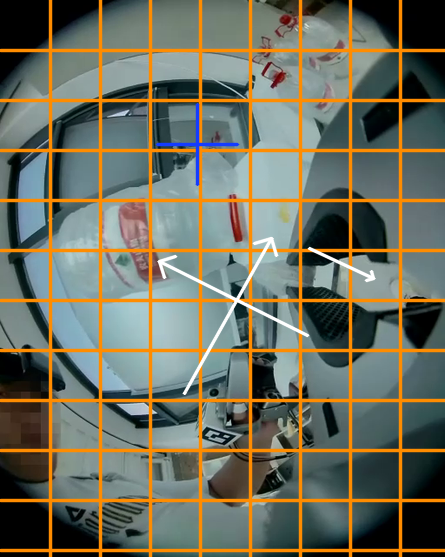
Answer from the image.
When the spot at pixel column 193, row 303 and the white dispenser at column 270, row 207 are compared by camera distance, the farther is the spot at pixel column 193, row 303.
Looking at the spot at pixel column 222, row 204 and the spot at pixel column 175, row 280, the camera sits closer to the spot at pixel column 222, row 204.
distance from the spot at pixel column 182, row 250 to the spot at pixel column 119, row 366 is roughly 54.8 inches
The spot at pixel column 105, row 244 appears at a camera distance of 7.7 inches.
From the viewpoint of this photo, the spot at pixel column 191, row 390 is 42.3 inches away.
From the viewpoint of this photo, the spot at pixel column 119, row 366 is 34.7 inches away.
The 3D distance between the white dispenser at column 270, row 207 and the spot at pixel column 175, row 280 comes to 11.2 inches.
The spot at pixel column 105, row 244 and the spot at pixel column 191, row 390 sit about 59.2 inches from each other.
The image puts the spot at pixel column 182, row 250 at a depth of 10.0 inches.
